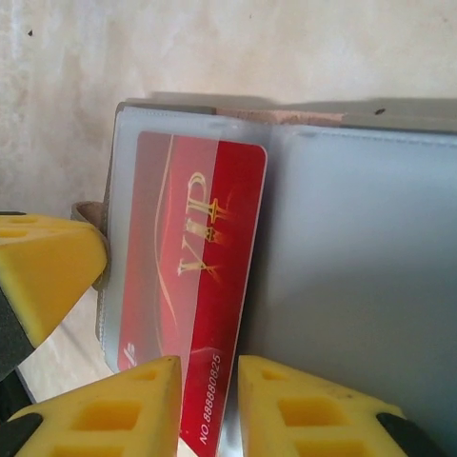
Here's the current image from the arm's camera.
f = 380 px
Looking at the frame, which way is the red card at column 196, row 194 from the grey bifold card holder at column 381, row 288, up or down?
Up.
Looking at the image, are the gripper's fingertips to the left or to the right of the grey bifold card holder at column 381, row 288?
Left.
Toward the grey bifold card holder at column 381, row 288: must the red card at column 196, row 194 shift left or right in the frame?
Right.
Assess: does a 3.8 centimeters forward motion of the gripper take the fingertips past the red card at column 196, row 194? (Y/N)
Y.
